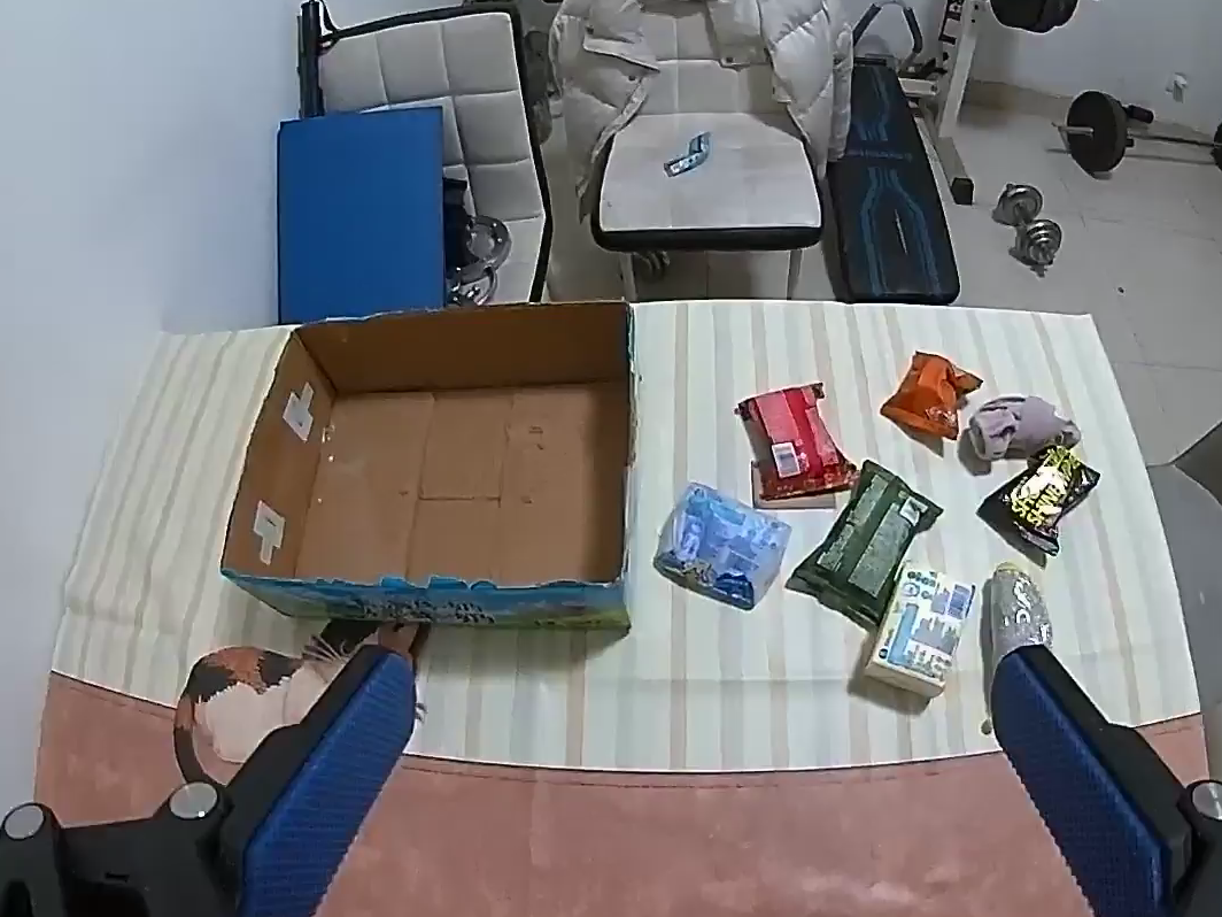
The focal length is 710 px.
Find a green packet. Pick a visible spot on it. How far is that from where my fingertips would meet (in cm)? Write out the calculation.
Where the fingertips would meet: pixel (692, 621), depth ≈ 13.1 cm
Green packet: pixel (851, 572), depth ≈ 57.1 cm
Ahead = object depth − fingertip depth = 57.1 − 13.1 = 44.0 cm
Right of the fingertips ≈ 13.2 cm
Down from the fingertips ≈ 7.7 cm
Total distance = √(ahead² + right² + down²) = √(44.0² + 13.2² + 7.7²) = 46.6 cm
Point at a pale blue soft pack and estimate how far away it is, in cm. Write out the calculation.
Pixel: (717, 546)
Opposite edges: (665, 522), (778, 573)
Size in the image = √((778 − 665)² + (573 − 522)²) = 124 px
Real size ≈ 10.4 cm
Depth = focal length × real size ÷ size in the image = 710 × 10.4 ÷ 124 = 59.5 cm
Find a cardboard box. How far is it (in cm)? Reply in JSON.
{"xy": [437, 463], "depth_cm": 64.8}
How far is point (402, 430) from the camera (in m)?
0.665
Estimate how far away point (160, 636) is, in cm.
55.0
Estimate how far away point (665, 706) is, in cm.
54.0
